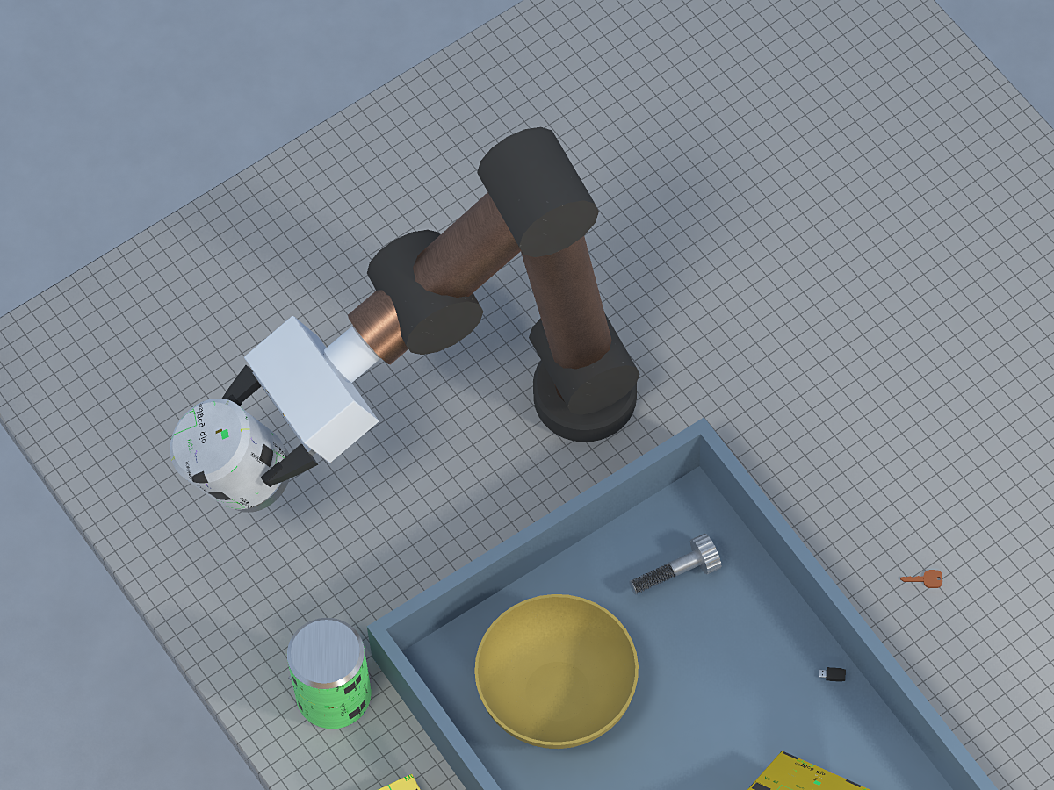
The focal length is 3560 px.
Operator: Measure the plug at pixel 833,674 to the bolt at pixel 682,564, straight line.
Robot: ~0.18 meters
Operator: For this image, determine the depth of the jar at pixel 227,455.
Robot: I'd say 3.33 meters.
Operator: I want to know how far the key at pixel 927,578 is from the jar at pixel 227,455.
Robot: Roughly 0.72 meters.
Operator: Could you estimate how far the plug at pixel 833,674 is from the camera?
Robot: Maybe 3.49 meters.
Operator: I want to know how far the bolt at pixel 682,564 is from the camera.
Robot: Close to 3.53 meters.
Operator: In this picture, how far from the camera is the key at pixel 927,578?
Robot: About 3.54 meters.
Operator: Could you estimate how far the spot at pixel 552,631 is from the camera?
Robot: About 3.51 meters from the camera.
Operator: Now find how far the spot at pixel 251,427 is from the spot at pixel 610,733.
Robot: Straight line: 0.47 meters.
